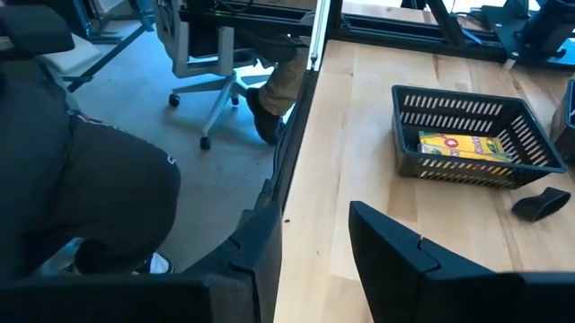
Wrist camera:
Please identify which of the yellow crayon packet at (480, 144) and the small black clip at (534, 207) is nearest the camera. the small black clip
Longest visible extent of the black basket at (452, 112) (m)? roughly 0.160 m
